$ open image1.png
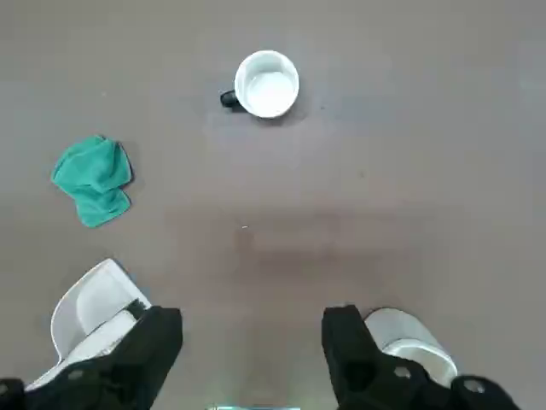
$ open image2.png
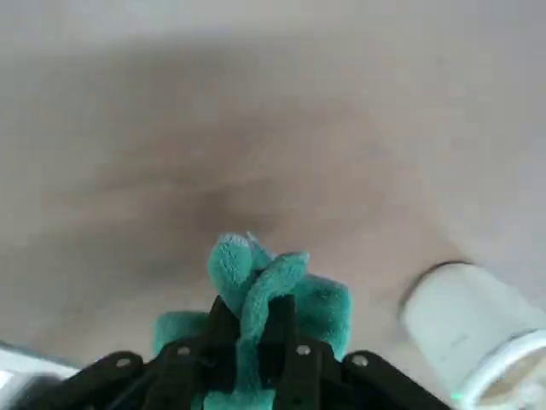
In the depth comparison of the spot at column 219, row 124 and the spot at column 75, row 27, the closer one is the spot at column 75, row 27.
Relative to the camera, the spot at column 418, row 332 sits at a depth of 42 centimetres.
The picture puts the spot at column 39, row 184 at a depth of 25 centimetres.
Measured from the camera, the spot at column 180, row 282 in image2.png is 33 centimetres away.
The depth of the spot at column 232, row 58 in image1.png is 56 centimetres.
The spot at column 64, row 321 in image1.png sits 61 centimetres from the camera.
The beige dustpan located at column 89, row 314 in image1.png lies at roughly 64 centimetres from the camera.
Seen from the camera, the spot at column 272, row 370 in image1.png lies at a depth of 67 centimetres.
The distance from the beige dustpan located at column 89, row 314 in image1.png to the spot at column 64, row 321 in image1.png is 4 centimetres.
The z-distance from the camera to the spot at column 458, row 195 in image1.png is 59 centimetres.
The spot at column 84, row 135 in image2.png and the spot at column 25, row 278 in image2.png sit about 14 centimetres from each other.
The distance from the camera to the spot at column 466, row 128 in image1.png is 57 centimetres.
